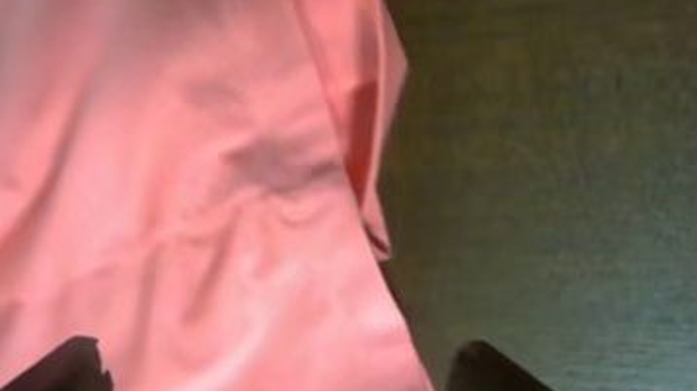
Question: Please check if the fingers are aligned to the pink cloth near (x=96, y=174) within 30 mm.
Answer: No

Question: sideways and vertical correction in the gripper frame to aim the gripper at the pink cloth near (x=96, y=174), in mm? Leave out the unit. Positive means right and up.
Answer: [-62, -30]

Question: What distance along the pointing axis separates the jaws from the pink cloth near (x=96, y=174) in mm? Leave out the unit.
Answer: 121

